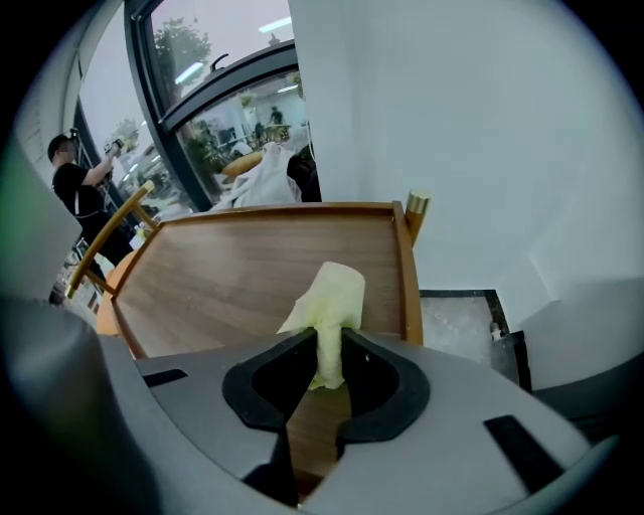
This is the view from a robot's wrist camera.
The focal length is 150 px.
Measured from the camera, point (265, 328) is 0.129 m away.
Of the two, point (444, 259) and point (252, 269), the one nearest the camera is point (252, 269).
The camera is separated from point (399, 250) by 0.143 m.
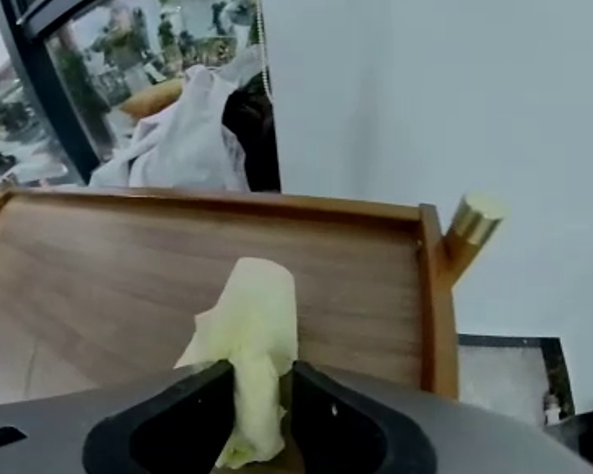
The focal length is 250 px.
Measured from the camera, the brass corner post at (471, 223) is 0.123 m away.
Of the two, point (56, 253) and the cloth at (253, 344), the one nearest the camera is the cloth at (253, 344).
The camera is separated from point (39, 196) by 0.253 m.
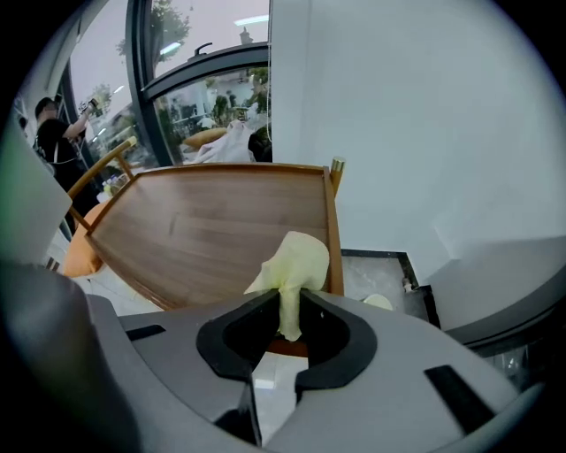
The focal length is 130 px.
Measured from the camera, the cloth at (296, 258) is 0.114 m away.
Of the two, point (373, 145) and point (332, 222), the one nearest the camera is point (332, 222).
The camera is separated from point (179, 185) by 0.260 m.
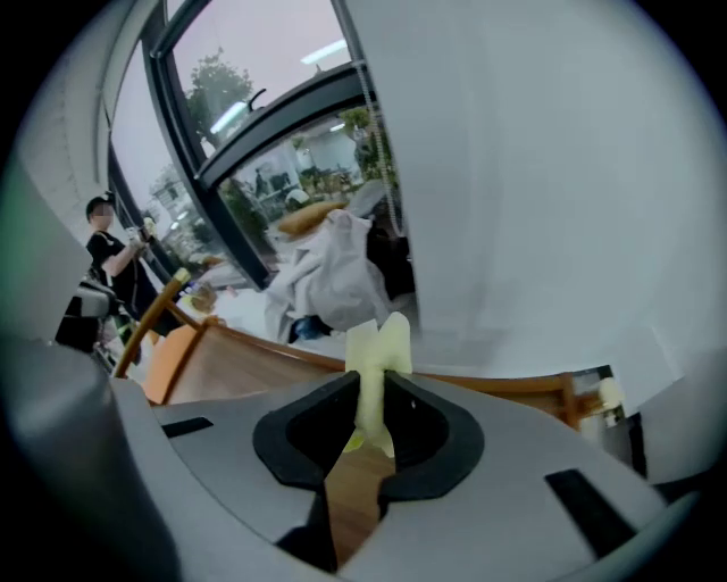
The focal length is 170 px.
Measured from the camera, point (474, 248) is 0.240 m away.
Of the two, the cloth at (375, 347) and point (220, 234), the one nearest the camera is the cloth at (375, 347).
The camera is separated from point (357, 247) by 0.369 m.
